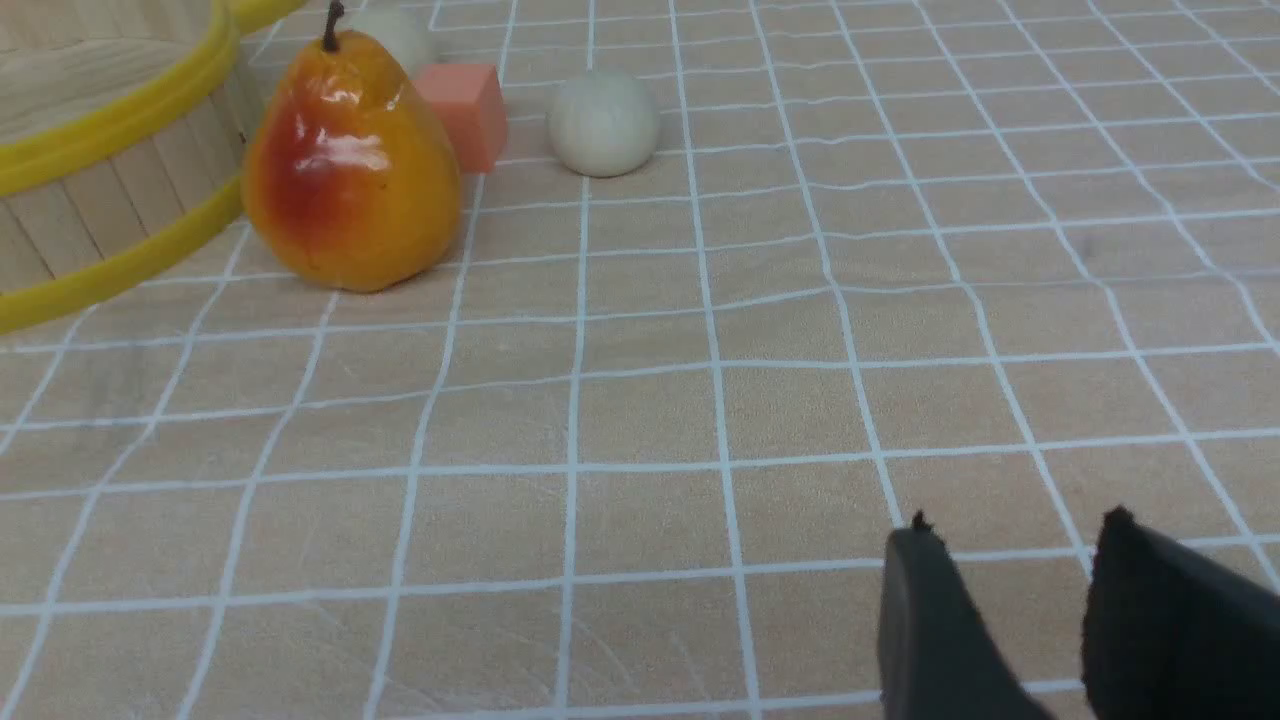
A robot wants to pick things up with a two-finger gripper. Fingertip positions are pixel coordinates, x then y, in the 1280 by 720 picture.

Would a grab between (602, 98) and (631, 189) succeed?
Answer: Yes

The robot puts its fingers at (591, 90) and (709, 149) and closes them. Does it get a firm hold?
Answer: No

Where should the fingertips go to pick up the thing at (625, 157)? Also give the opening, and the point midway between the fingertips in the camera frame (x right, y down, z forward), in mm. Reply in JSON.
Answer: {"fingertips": [[532, 163], [681, 120]], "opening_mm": 76, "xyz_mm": [-24, -109, 423]}

